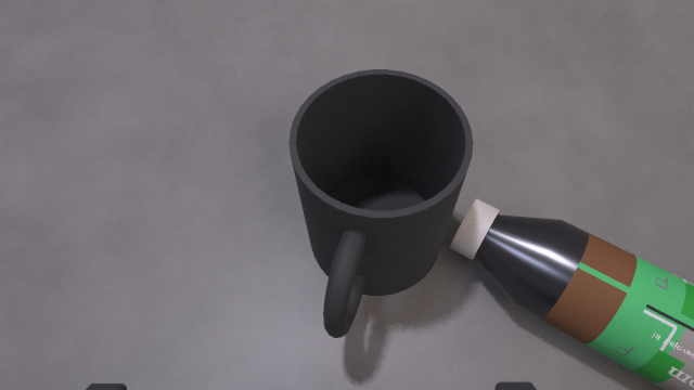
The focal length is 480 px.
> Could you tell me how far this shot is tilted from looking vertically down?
30°.
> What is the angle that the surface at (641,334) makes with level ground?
45°.
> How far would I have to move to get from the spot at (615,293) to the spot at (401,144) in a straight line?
12.4 centimetres.
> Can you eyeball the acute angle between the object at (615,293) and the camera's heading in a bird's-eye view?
54°.
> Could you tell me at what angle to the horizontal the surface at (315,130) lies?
90°.
